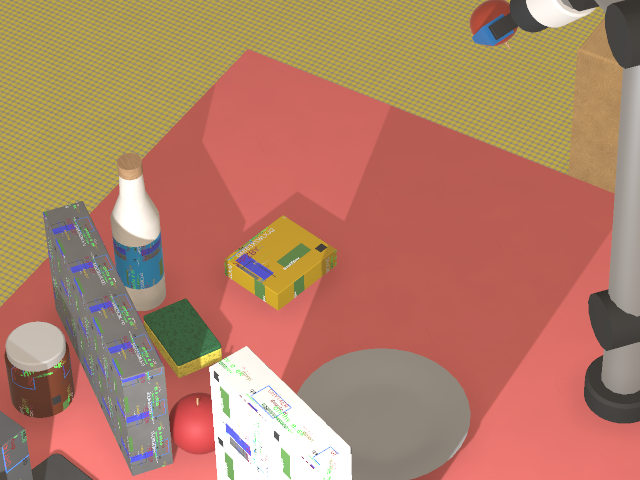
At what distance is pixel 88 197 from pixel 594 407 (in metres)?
1.845

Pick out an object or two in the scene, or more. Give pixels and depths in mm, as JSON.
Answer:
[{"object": "sponge", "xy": [182, 338], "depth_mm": 3113}, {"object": "box", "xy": [109, 338], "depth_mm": 2918}]

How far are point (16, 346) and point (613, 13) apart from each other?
840 millimetres

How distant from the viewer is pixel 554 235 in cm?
326.8

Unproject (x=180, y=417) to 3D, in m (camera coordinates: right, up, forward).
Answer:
(-0.165, -0.209, 2.978)

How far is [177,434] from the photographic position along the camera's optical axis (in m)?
2.981

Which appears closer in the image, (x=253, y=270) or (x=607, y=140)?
(x=253, y=270)

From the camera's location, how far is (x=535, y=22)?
9.941 ft

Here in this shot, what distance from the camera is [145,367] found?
2885mm

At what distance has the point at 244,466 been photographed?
278.8 cm

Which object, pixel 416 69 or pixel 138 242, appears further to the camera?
pixel 416 69

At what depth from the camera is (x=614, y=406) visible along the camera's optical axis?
301.7 centimetres

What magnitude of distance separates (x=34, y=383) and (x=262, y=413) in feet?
1.395

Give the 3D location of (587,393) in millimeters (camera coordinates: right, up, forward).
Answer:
(323, -185, 3044)

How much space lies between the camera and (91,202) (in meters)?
4.687

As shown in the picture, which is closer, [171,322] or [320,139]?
[171,322]

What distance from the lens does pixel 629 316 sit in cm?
292.8

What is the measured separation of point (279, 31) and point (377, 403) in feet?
6.755
